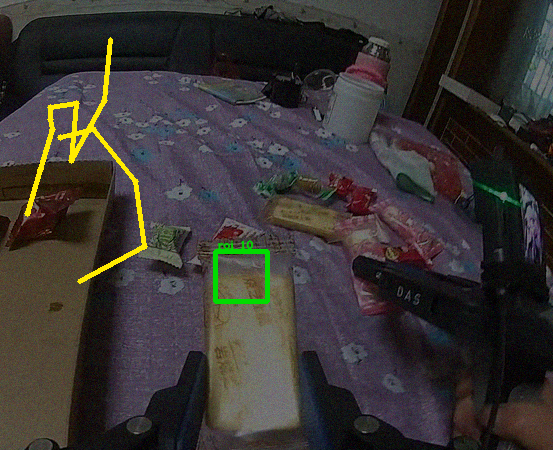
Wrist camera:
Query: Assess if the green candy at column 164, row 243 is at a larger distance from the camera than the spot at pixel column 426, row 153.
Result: no
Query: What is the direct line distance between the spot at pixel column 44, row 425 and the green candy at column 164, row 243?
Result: 15.6 cm
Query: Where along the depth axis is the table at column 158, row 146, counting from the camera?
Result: 39.6 cm
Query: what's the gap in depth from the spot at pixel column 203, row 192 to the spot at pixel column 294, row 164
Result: 8.8 cm
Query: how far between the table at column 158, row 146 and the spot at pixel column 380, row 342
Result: 33.5 cm
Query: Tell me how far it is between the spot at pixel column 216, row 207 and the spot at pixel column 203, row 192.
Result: 2.8 cm
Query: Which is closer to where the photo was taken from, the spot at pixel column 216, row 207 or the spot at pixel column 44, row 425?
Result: the spot at pixel column 44, row 425
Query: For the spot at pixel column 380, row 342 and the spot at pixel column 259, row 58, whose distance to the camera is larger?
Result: the spot at pixel column 259, row 58
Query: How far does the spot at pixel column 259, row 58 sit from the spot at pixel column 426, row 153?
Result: 110.9 cm
